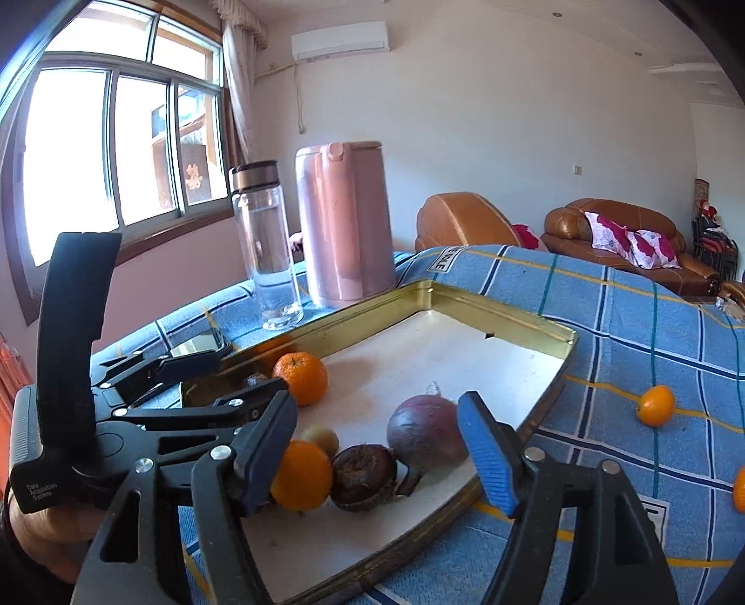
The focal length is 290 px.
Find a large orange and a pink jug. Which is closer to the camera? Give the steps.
Large orange: at (306, 377), depth ≈ 21.4 cm
Pink jug: at (342, 198), depth ≈ 27.7 cm
Comparison: 21.4 < 27.7
Closer: large orange
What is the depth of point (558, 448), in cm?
16.0
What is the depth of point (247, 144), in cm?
170.7
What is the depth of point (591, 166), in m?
1.875
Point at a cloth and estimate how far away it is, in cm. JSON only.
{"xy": [617, 309], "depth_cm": 25.1}
